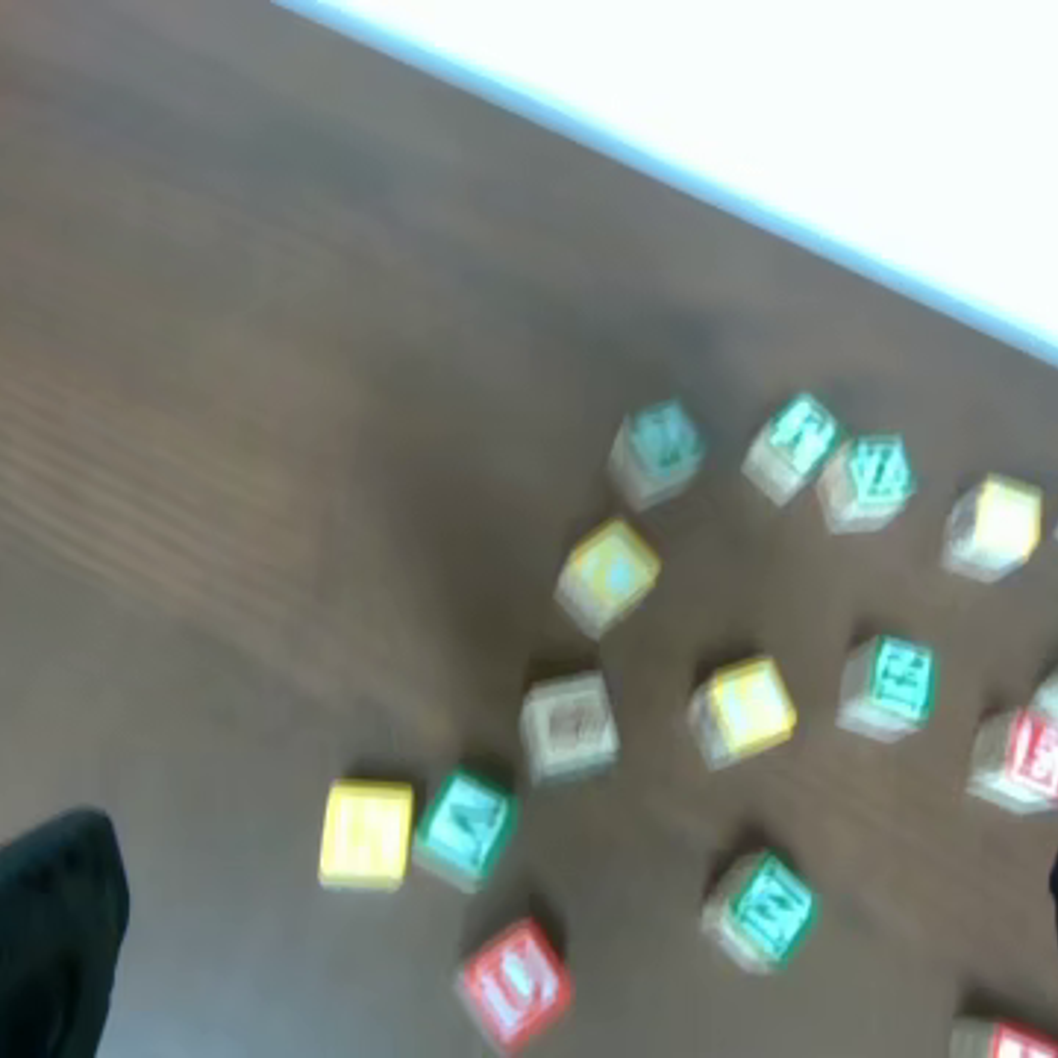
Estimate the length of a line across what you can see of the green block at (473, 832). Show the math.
Actual span ≈ 3.2 cm
Edge pixels: (427, 809), (503, 847)
Span in pixels = √((503 - 427)² + (847 - 809)²) = 85 px
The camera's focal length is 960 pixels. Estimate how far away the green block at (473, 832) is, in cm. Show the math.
Depth = focal length × actual span / span in pixels = 960 × 3.2 / 85 = 36.1 cm
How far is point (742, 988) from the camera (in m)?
0.380
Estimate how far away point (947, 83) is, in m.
0.454
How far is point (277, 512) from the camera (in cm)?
41.8
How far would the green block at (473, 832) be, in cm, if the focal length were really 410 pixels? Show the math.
Depth = focal length × actual span / span in pixels = 410 × 3.2 / 85 = 15.4 cm
